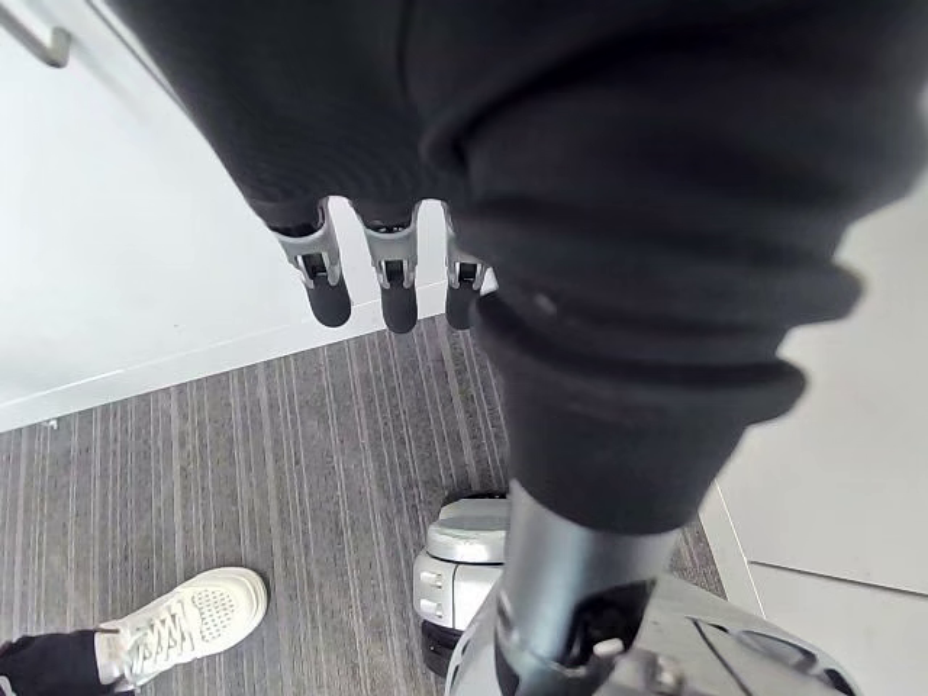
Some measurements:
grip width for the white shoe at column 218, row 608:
9 cm
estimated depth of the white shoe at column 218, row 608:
58 cm
